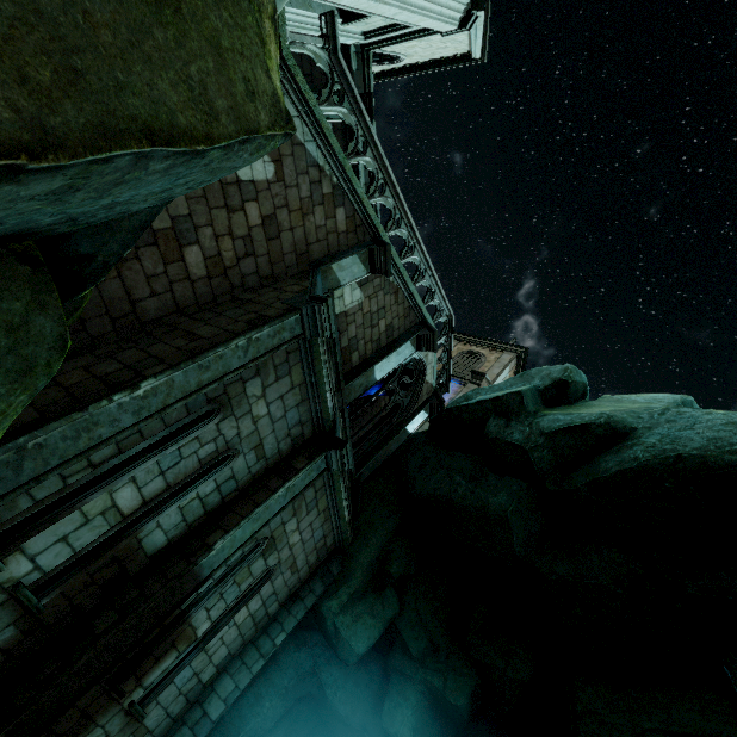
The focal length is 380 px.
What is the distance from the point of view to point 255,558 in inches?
306

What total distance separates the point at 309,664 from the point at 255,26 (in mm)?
11927

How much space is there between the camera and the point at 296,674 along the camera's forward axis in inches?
368

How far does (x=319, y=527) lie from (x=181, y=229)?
283 inches

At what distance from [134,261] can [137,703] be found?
23.9 ft

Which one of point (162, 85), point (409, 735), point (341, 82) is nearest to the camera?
point (162, 85)

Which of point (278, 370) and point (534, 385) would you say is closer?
point (278, 370)

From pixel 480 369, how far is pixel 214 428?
833 inches

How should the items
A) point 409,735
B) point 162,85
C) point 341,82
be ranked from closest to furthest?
point 162,85 → point 341,82 → point 409,735

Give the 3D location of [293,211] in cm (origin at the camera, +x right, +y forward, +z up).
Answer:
(-147, 752, 308)

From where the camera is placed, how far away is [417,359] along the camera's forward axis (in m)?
13.3

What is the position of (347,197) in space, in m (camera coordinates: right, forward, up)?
(-0.47, 8.60, 3.84)

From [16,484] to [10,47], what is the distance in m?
4.28

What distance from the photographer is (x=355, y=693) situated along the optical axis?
10055mm

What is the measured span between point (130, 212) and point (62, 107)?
58.3 inches

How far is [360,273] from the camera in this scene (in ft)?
29.5

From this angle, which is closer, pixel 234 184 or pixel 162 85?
pixel 162 85

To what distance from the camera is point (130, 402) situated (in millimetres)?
4422

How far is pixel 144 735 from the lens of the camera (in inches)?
261

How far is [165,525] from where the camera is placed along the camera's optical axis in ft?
19.2

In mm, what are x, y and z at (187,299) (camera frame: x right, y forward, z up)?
(-2978, 6266, 1131)

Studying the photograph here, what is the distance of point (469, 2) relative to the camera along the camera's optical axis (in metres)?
8.70

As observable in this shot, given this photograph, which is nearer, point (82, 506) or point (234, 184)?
point (82, 506)
